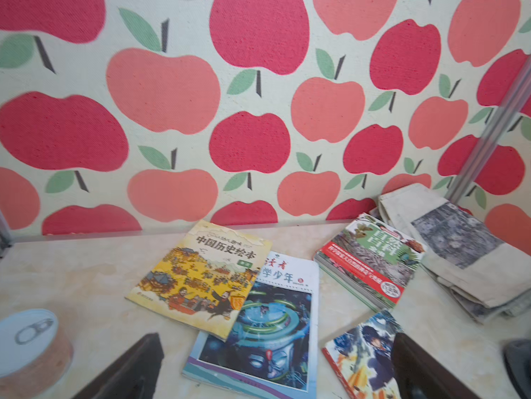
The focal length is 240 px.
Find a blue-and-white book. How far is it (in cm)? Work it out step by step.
Position in the image: (263, 331)
Opposite edges: (248, 394), (290, 256)
Size in the image = sqrt((290 - 248)^2 + (394 - 256)^2) = 144 px
Real size: about 24.8 cm
Distance from the camera = focal length * real size / size in the image = 240 * 24.8 / 144 = 41.3 cm
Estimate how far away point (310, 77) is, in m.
0.487
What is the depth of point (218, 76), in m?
0.441
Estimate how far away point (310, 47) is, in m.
0.458
